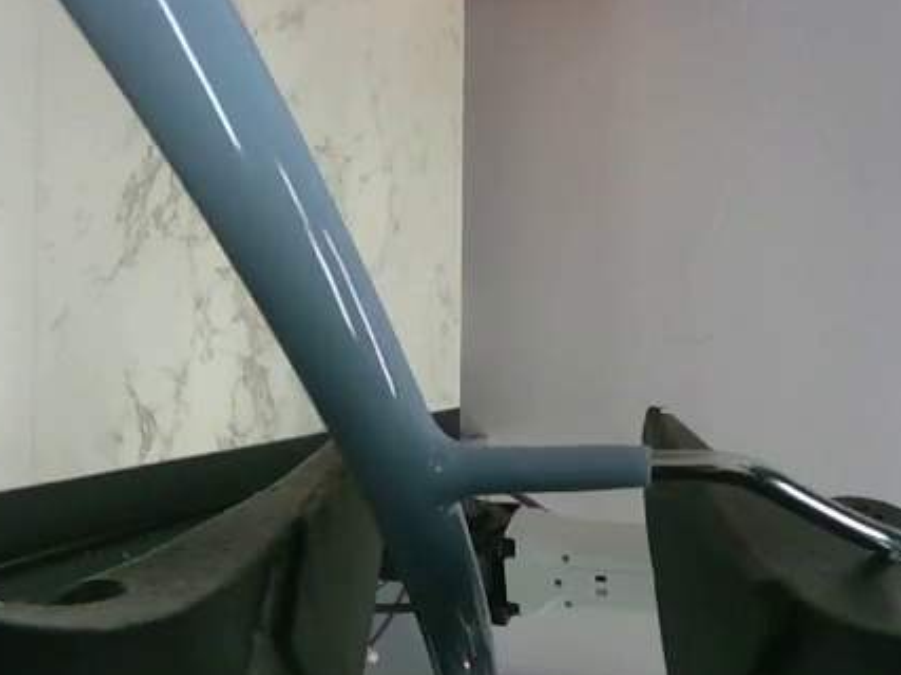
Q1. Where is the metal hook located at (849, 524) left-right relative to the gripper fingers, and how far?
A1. 39 mm to the right.

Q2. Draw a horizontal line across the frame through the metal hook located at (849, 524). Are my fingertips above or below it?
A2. Above.

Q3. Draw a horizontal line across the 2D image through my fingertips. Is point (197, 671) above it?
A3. No.

